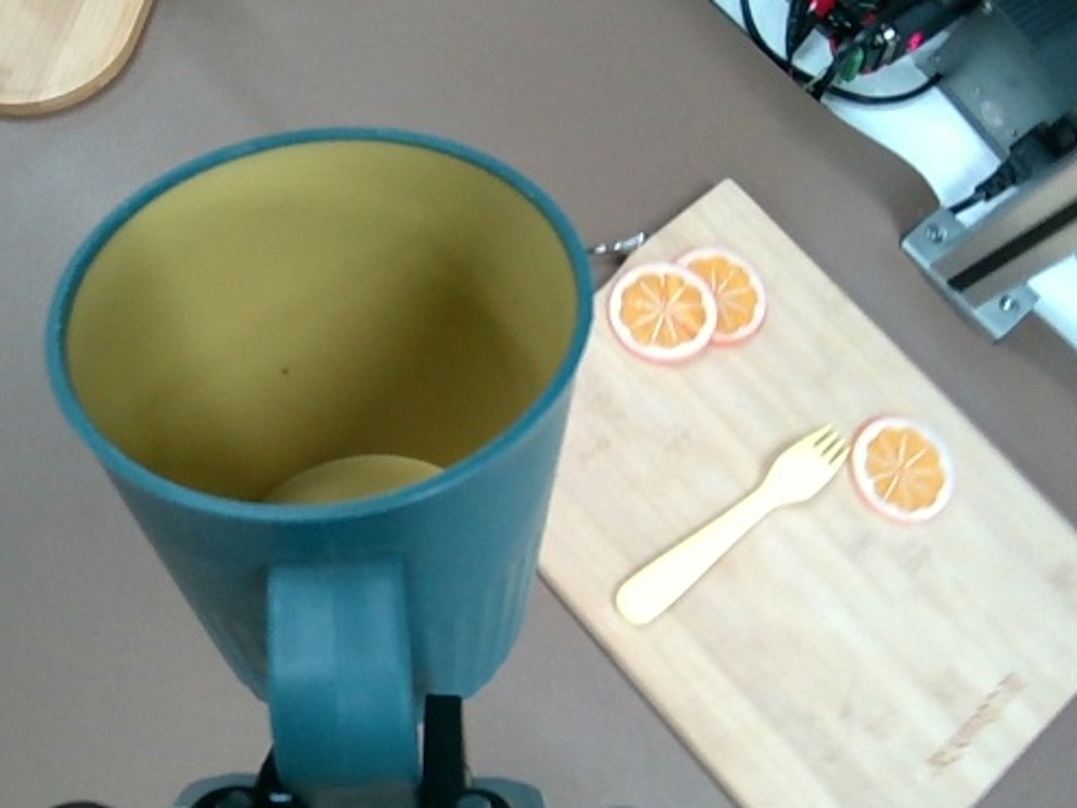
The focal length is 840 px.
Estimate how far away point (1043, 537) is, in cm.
45.7
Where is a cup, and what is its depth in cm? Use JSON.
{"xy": [313, 346], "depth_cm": 17.7}
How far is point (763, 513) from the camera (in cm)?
44.2
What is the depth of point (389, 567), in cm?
11.2
